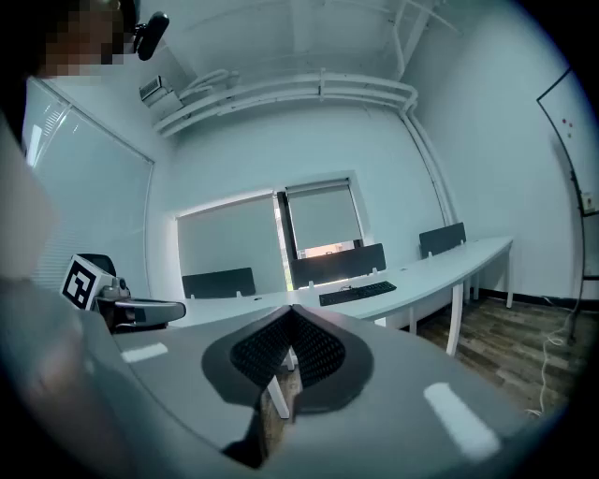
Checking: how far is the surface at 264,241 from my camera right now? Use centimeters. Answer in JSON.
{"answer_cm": 133.4}
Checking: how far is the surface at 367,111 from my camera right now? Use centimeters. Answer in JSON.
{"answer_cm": 135.3}
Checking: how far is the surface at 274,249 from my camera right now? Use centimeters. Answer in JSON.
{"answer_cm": 132.5}
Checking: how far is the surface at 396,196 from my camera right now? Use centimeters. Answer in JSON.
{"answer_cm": 122.5}
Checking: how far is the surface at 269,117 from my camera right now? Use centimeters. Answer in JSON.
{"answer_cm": 135.7}
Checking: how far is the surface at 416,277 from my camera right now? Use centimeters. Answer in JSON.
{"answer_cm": 73.2}
